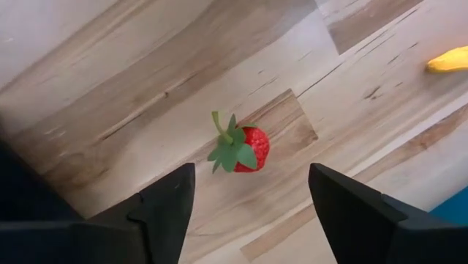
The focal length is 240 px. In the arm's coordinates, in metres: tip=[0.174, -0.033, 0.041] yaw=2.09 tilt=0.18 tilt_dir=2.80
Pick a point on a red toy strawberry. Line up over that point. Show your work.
Red toy strawberry: pixel (239, 153)
Spot straight below the gripper: (247, 157)
Offset right in the image ≈ -0.004 m
Offset up in the image ≈ 0.002 m
Image right, in the arm's axes = (cos(yaw), sin(yaw)) = (cos(2.09), sin(2.09)) = (-0.496, 0.868)
Image up, in the arm's axes = (-sin(yaw), cos(yaw)) = (-0.868, -0.496)
Move = offset right × image right + offset up × image up = -0.004 × (-0.496, 0.868) + 0.002 × (-0.868, -0.496) = (0.000, -0.004) m
New position = tip + move = (0.174, -0.033) + (0.000, -0.004) = (0.174, -0.037) m
Distance to move = √(0.000² + (-0.004)²) = 0.004 m
Already lined up (within 0.02 m)? 0.004 < 0.02, so yes
